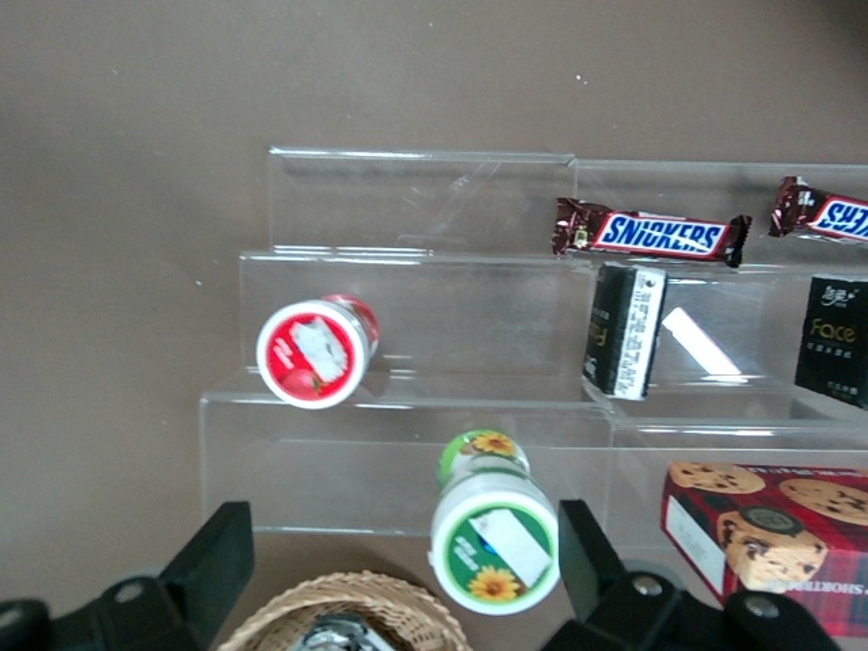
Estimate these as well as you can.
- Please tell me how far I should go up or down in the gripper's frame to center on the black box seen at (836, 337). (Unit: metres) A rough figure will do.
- 0.03 m up.
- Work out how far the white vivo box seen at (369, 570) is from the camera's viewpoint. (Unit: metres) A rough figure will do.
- There isn't a white vivo box in this view.
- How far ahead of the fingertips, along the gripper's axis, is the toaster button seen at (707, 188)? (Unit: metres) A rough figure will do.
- This photo doesn't show any toaster button.
